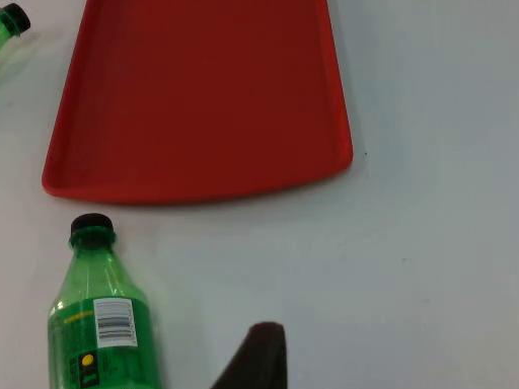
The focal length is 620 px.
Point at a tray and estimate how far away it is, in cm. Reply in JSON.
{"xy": [198, 67], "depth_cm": 61.6}
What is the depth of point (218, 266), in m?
0.464
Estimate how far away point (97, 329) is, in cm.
37.6
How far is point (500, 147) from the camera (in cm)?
53.2
